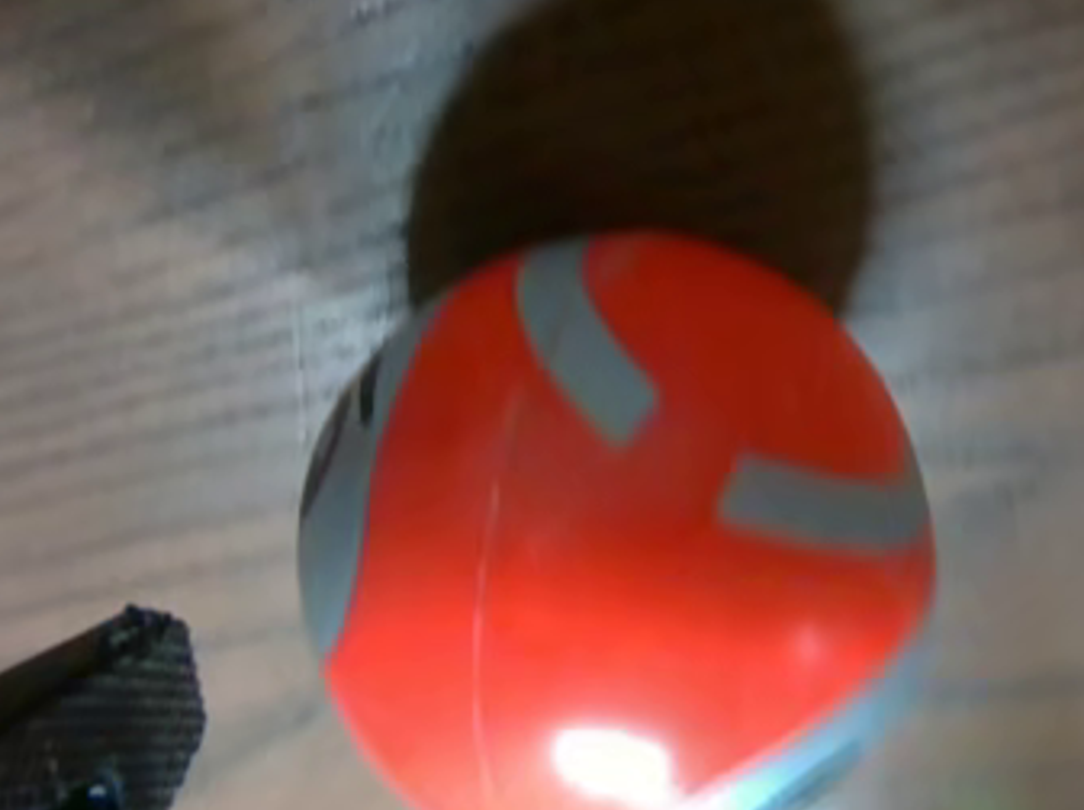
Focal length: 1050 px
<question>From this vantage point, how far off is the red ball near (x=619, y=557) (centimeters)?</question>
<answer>Roughly 8.1 cm.</answer>
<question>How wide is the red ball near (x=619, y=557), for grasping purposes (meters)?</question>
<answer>Roughly 0.055 m.</answer>
